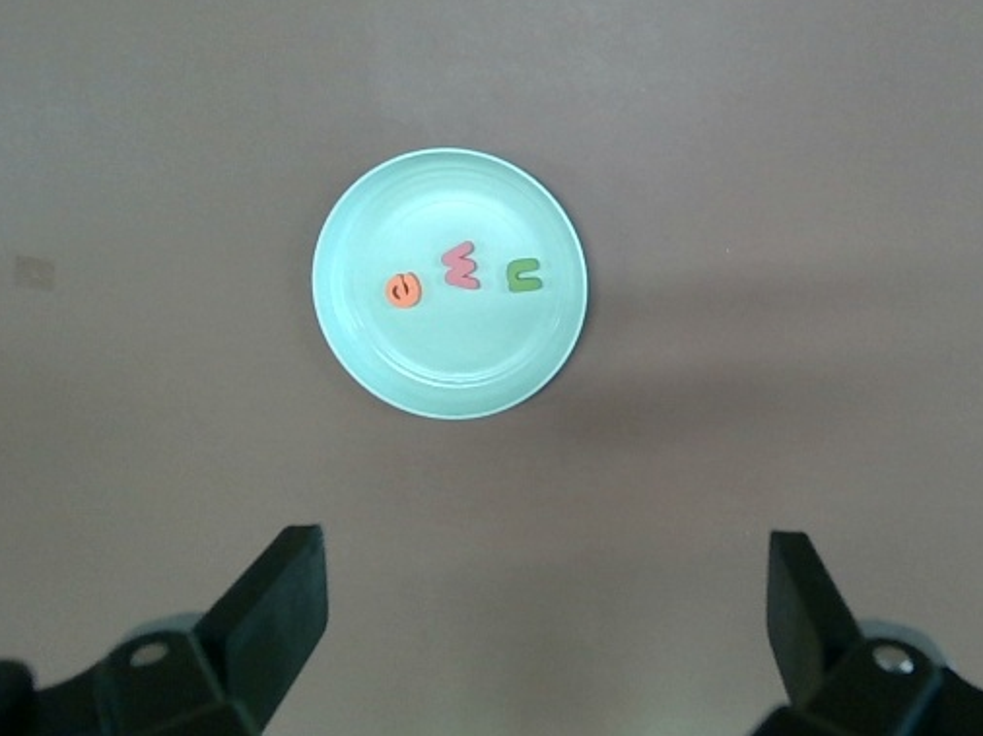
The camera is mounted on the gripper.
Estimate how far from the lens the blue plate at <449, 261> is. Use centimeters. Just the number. 55.7
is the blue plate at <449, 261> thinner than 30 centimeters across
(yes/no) yes
